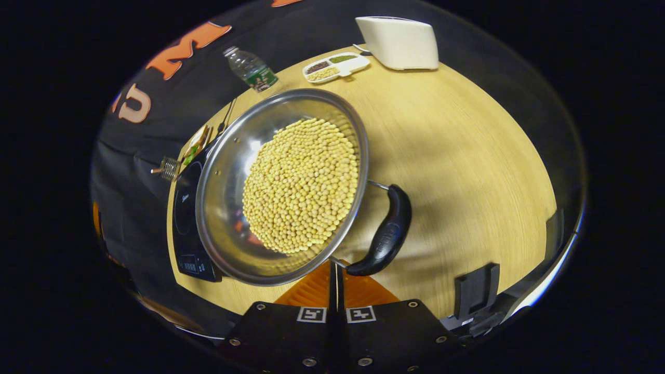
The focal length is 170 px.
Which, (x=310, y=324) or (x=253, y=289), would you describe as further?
(x=253, y=289)

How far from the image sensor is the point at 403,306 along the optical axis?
0.064 metres

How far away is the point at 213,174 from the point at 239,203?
0.070m

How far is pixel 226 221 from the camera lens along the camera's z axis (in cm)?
21.4

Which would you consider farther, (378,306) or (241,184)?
(241,184)

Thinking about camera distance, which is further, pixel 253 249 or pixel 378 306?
pixel 253 249

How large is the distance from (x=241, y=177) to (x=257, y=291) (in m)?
0.204

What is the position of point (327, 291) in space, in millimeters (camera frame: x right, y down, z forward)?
(-2, 63, 94)

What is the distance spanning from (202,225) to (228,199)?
0.064m

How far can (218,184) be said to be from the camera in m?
0.224

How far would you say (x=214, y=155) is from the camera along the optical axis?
212mm

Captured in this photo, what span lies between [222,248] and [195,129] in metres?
0.764

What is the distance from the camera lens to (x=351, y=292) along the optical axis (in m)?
0.092

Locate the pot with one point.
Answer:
(283, 187)

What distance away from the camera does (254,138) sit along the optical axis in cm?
22.9

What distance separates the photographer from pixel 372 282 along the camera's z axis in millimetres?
102

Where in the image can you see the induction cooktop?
[188,228]

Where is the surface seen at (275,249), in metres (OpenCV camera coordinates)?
(-0.062, 0.059, 0.182)

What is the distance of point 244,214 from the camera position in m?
0.221
